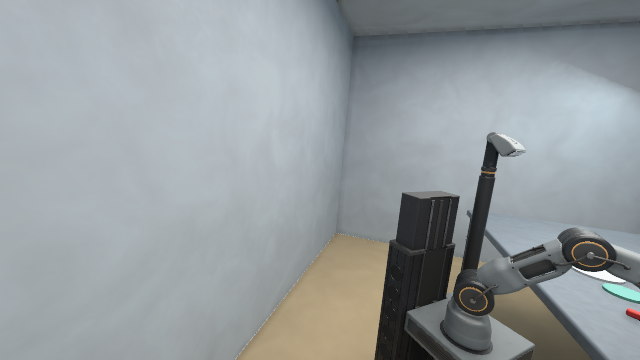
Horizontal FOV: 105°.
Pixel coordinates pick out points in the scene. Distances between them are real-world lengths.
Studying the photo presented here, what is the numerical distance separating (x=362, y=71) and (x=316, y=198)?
1837 mm

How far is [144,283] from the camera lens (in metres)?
0.892

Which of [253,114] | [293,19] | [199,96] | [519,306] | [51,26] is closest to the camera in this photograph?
[51,26]

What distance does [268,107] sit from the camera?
1.522 m

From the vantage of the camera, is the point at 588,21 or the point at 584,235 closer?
the point at 584,235

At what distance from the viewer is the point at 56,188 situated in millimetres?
631

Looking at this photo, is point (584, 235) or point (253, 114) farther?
point (253, 114)

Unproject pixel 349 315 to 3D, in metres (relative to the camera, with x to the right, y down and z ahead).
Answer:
(0.234, 1.075, 1.982)

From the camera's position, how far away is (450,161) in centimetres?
308.0

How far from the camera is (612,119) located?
8.367ft

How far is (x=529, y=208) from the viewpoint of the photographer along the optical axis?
2882mm

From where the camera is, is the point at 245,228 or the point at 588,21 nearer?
the point at 245,228

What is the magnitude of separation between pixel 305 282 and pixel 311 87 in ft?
5.856

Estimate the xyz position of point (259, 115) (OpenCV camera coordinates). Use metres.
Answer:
(-0.349, -0.372, 1.441)

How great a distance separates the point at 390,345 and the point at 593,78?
11.186ft

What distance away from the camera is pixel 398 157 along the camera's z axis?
3271mm

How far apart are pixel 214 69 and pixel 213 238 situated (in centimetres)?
77.1

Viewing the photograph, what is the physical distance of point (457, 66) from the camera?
2.923 m

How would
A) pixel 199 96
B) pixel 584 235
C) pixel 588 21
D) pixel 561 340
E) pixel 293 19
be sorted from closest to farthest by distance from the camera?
pixel 584 235
pixel 199 96
pixel 293 19
pixel 561 340
pixel 588 21

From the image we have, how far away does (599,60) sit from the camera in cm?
252.3

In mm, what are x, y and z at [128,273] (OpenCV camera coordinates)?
(-638, 312, 832)

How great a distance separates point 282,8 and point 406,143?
2.233 meters

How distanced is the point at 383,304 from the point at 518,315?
6.299 ft
